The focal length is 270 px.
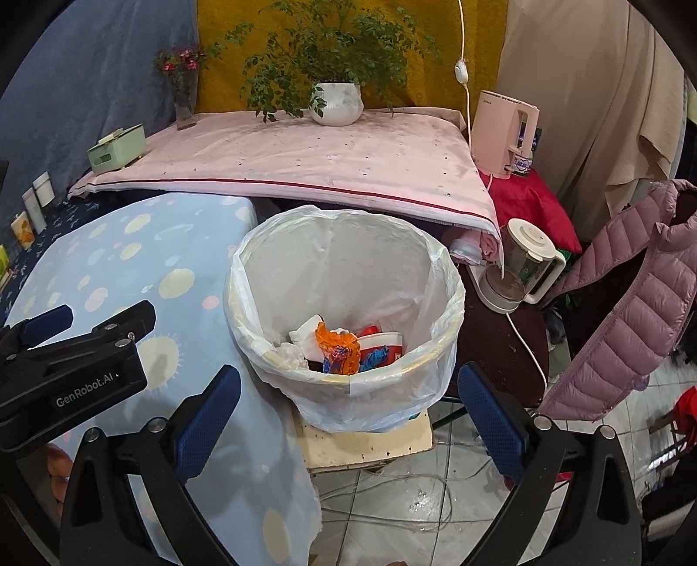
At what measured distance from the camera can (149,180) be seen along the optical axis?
454 mm

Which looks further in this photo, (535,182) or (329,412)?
(535,182)

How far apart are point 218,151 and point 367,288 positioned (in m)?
0.49

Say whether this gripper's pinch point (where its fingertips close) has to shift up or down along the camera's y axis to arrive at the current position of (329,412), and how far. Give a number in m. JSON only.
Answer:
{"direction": "down", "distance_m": 0.076}

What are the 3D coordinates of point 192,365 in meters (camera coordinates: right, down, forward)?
(-0.144, 0.066, 0.210)

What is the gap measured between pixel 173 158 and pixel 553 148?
123.0 centimetres

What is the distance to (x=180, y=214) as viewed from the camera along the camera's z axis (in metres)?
0.39

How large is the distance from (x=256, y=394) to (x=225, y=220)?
0.27m

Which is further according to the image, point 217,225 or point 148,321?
point 217,225

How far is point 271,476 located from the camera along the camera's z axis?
194 millimetres

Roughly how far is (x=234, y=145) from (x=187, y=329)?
1.749 feet

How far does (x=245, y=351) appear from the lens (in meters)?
0.22

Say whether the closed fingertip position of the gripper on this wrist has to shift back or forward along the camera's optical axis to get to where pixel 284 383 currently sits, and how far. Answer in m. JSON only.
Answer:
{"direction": "forward", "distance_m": 0.087}

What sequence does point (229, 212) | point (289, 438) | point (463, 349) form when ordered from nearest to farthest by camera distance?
point (289, 438), point (229, 212), point (463, 349)

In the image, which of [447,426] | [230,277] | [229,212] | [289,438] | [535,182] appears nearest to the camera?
[230,277]

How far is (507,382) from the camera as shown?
1.635 feet

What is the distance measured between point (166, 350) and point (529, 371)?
0.68m

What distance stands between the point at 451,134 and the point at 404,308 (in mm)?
616

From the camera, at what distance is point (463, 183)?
1.378ft

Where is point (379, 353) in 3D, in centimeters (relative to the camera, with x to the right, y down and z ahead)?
(4.3, 8.8, 38.9)

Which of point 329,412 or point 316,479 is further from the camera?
point 316,479

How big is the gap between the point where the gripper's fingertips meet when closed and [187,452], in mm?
86

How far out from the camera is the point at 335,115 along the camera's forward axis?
635 millimetres

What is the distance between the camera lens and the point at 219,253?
31.6cm

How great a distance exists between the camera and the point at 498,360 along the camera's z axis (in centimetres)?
53.2

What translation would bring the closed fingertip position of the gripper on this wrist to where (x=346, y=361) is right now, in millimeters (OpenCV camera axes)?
(-6, 56, 227)

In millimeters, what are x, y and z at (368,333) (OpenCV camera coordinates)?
(32, 71, 471)
